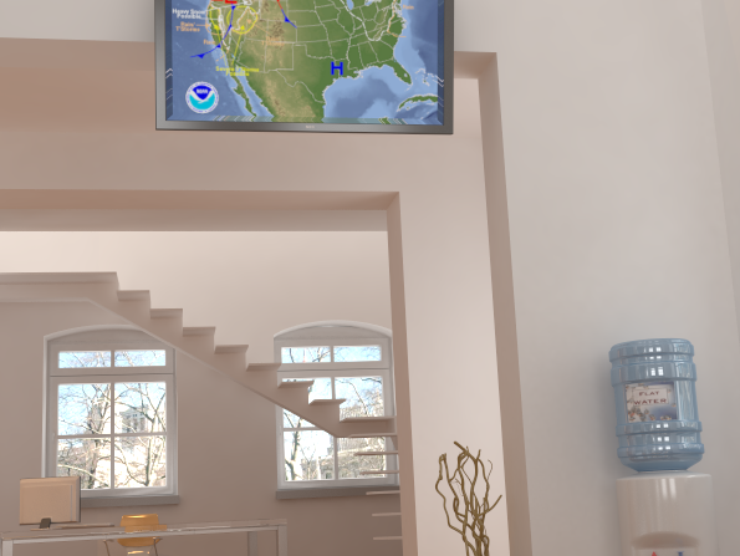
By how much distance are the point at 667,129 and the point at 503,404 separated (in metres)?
1.60

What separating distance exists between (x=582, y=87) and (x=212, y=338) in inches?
235

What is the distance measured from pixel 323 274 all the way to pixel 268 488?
229 centimetres

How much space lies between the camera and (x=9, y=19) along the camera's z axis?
5.05 meters

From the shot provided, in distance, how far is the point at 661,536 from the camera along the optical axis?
464 centimetres

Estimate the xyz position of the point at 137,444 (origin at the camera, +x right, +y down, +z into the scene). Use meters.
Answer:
(-2.74, 1.96, 13.01)

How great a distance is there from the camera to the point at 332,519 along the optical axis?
11.2 meters

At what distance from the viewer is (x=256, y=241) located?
38.1 feet

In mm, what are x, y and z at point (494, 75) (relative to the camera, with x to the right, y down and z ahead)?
(619, -1008, 5483)

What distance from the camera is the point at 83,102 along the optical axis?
6956 millimetres

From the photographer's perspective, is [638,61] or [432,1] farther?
[638,61]

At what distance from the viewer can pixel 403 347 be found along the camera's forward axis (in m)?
7.70

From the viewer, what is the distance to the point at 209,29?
5.02 metres

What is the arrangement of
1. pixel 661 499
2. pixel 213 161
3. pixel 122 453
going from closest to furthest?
pixel 661 499
pixel 213 161
pixel 122 453

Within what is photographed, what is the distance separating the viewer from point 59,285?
34.4 ft

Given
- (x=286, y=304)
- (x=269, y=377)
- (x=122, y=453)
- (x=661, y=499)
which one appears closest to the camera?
(x=661, y=499)

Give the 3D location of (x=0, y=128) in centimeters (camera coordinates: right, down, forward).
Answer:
(-246, -99, 735)

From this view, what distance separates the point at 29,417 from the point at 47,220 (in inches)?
89.3

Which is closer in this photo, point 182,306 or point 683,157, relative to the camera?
point 683,157

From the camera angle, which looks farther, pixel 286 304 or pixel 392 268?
pixel 286 304

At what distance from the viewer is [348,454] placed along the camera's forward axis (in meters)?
13.4

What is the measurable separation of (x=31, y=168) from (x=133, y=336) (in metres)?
4.36

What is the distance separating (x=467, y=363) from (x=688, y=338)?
2.50 metres
